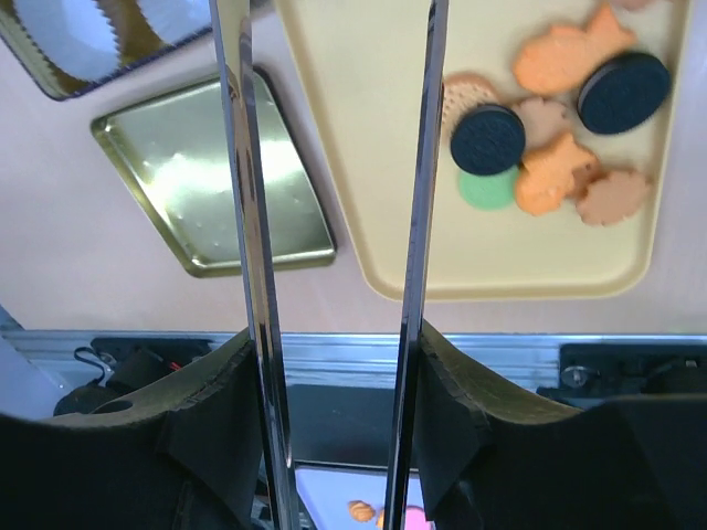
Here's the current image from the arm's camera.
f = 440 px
<question>If the camera pans left, will the fish-shaped orange cookie at (554, 63) drift toward the middle of the frame?</question>
<answer>no</answer>
<question>If the black cookie at (489, 135) were pushed directly away from the centre of the photo, which way would it move in the image, right or left?</question>
<answer>right</answer>
<question>Which side edge of the image is the fish-shaped orange cookie at (554, 63) close to, left or right?</question>
<answer>right</answer>
